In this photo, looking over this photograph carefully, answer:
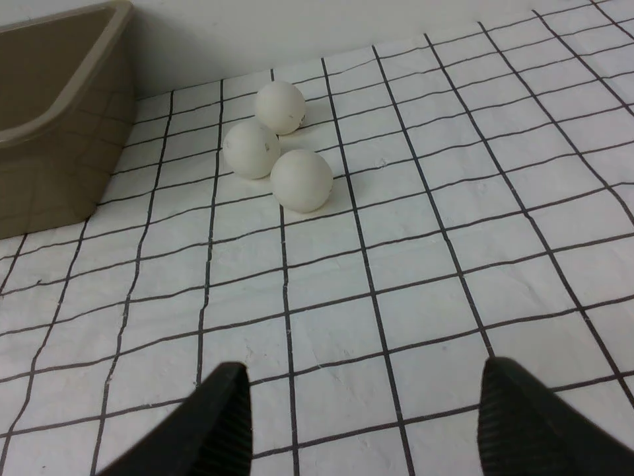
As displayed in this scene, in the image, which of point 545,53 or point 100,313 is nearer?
point 100,313

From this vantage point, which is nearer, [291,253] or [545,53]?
[291,253]

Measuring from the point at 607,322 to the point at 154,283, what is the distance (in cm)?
26.0

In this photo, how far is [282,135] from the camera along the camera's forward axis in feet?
1.579

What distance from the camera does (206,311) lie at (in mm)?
350

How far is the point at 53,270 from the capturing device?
1.365ft

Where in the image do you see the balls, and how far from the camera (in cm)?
[302,180], 37.8 cm

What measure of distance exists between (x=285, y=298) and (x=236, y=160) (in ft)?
0.422

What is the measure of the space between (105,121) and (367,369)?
1.024 feet

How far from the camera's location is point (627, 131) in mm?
383

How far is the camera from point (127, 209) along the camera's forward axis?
0.453m

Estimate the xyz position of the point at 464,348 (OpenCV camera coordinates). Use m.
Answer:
(0.072, 0.054, 0.287)

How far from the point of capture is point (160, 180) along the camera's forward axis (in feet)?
1.549

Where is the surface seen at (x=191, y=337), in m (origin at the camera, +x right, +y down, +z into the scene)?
(-0.070, 0.055, 0.336)

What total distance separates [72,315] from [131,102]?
24.4 cm

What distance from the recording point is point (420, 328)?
0.303 meters

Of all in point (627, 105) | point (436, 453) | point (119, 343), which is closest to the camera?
point (436, 453)

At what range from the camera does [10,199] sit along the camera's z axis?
42.7 centimetres
